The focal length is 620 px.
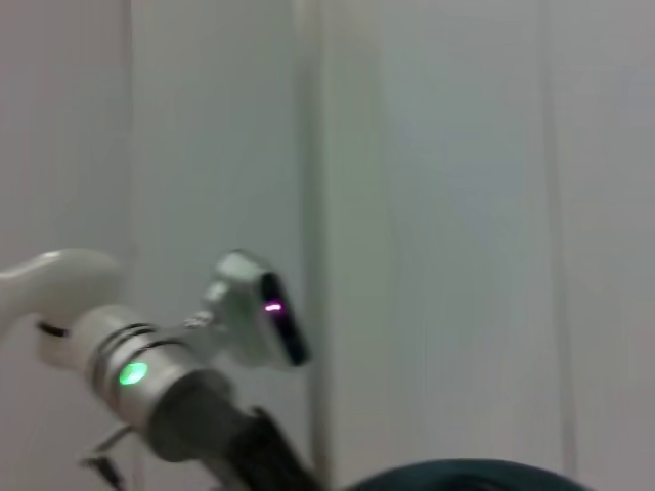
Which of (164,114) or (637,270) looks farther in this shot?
(164,114)

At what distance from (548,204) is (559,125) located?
0.07 metres

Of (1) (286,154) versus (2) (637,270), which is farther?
(1) (286,154)

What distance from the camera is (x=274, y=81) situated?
4.532 ft

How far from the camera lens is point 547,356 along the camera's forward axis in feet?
1.92

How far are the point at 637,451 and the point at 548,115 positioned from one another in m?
0.30

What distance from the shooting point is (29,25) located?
4.372 ft

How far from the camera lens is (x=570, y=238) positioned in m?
0.55

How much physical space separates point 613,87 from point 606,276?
15.1 centimetres

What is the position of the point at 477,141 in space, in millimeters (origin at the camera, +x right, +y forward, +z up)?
(162, 704, 120)

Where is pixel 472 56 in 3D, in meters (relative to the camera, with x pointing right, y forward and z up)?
(0.156, 0.706, 0.216)

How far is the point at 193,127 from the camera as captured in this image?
1.38 metres

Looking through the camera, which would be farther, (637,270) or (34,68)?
(34,68)

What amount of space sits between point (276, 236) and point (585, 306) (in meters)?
0.95

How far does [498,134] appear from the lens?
2.169 ft

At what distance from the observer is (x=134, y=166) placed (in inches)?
54.22

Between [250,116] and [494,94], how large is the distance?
32.15 inches

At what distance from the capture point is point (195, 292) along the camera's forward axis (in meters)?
1.40

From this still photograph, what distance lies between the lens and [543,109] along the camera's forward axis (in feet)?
1.92

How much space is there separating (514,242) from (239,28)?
944 mm

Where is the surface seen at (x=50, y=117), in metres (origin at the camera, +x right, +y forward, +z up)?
(-0.613, 1.353, 0.282)
